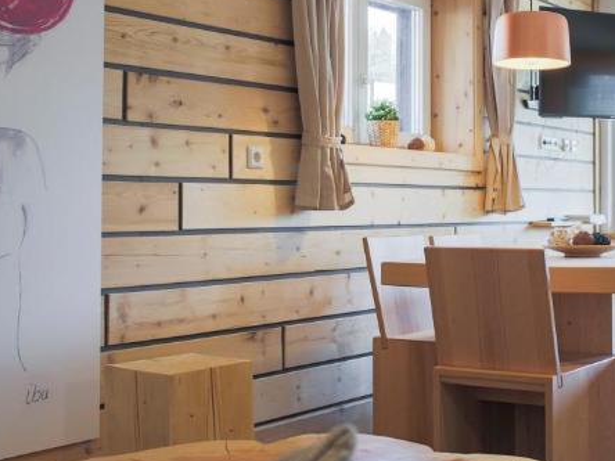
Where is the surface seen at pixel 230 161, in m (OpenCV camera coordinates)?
(-0.27, -0.25, 3.78)

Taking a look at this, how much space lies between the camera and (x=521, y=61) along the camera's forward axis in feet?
13.4

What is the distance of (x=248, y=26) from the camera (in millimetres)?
3843

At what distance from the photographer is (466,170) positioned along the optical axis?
17.1 feet

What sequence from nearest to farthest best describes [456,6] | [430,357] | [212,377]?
1. [212,377]
2. [430,357]
3. [456,6]

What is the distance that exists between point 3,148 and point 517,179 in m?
3.01

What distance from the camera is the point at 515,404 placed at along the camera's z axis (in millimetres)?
3497

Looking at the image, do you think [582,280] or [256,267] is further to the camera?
[256,267]

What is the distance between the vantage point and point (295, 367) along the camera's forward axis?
4.09 metres

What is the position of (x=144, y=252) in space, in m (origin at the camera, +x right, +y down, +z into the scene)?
(-0.52, 0.07, 3.47)

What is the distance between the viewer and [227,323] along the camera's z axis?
3782 mm

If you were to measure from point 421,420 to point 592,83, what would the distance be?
2.82 m

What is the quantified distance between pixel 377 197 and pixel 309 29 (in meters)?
0.93

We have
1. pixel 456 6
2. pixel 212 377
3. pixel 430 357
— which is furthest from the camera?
pixel 456 6

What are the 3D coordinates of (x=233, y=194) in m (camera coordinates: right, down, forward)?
(-0.26, -0.13, 3.80)

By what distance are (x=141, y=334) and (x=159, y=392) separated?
0.55 meters

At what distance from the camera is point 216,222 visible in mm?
3733

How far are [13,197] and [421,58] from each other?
108 inches

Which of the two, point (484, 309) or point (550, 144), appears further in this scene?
point (550, 144)

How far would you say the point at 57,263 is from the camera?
3166 mm

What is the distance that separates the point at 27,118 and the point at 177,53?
0.67m

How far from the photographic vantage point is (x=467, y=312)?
123 inches

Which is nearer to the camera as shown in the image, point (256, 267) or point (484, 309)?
point (484, 309)
